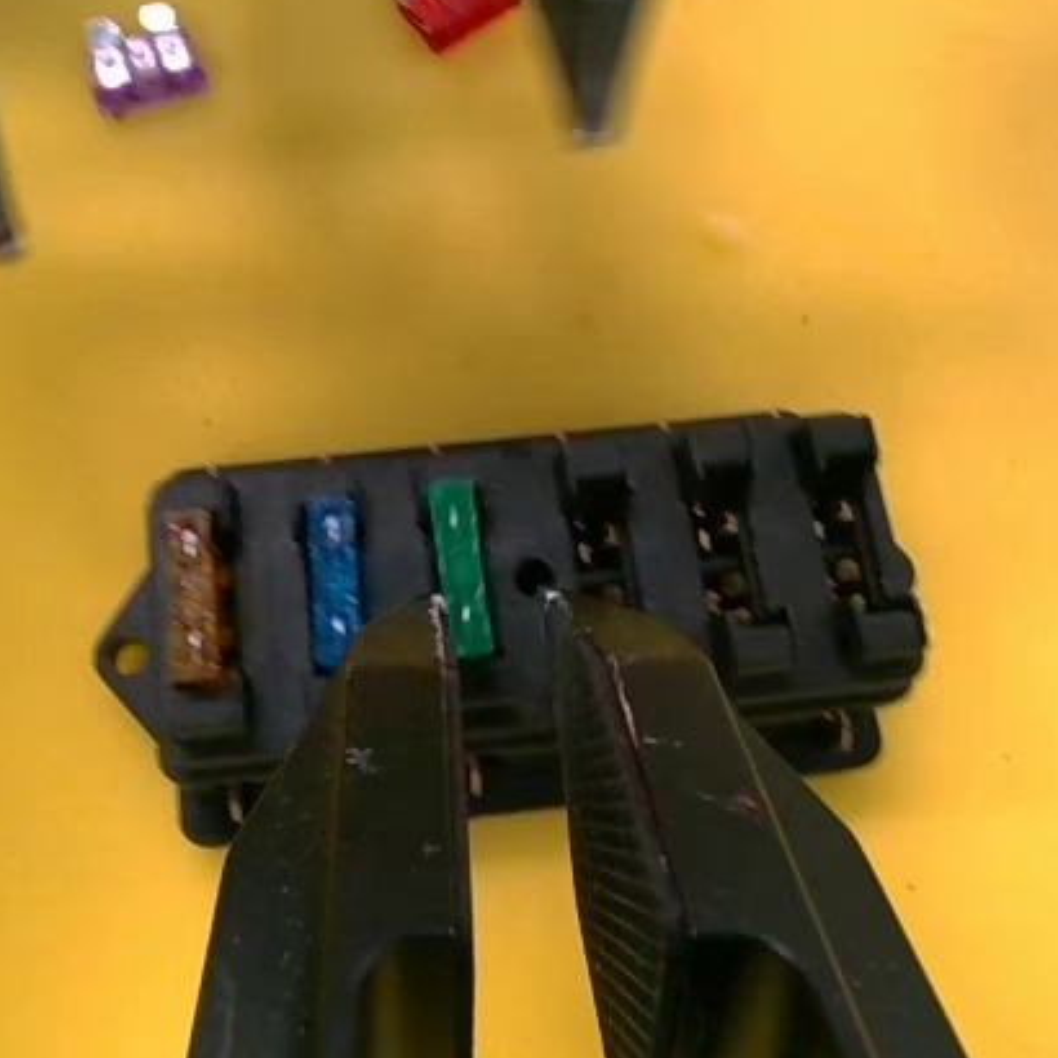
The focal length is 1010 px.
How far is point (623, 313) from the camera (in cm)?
16.2
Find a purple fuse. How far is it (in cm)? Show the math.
Position in the image: (143, 60)
Opposite edges: (89, 73), (191, 43)
Size in pixels = √((191 - 89)² + (73 - 43)²) = 106 px
True size ≈ 1.8 cm
Distance from the camera = focal length × true size / size in pixels = 1010 × 1.8 / 106 = 17.2 cm
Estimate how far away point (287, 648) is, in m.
0.120
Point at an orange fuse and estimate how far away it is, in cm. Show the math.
Position in the image: (194, 599)
Opposite edges: (201, 509), (201, 690)
Size in pixels = 690 - 509 = 181 px
True size ≈ 2.2 cm
Distance from the camera = focal length × true size / size in pixels = 1010 × 2.2 / 181 = 12.3 cm
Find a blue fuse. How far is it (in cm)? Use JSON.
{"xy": [331, 581], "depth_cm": 12.1}
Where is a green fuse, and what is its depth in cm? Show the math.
Position in the image: (463, 566)
Opposite edges: (449, 481), (472, 658)
Size in pixels = √((472 - 449)² + (658 - 481)²) = 178 px
True size ≈ 2.2 cm
Distance from the camera = focal length × true size / size in pixels = 1010 × 2.2 / 178 = 12.5 cm
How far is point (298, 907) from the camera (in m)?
0.061
